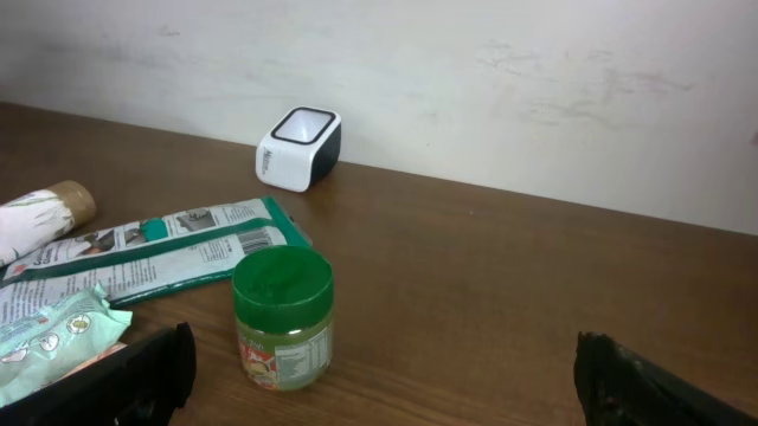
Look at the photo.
Query: Suppose the image is cut in two down the middle and only the right piece is saved. Is the barcode in the saved piece? Answer in JSON.
Result: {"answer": "no"}
Query: Lowering the maximum range of a depth filter until one of the barcode or the jar is dropped, which goes first? Answer in JSON.
Result: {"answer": "the barcode"}
Query: A curtain is lowered over the photo from its top edge. Which of the small crinkly green packet @ column 59, row 336 or the barcode gets covered first? Answer in JSON.
Result: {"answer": "the barcode"}
Query: Suppose a radar at the camera lens pinged once. Would the echo off the jar arrive after the echo off the barcode? Answer in JSON.
Result: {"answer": "no"}
Query: Mirror this picture across its vertical midline: is the barcode now right or left of centre? Answer in JSON.
Result: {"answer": "right"}
Query: Knock the jar into the small crinkly green packet @ column 59, row 336: which way does the small crinkly green packet @ column 59, row 336 go on camera, right or left? Answer in JSON.
Result: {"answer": "left"}
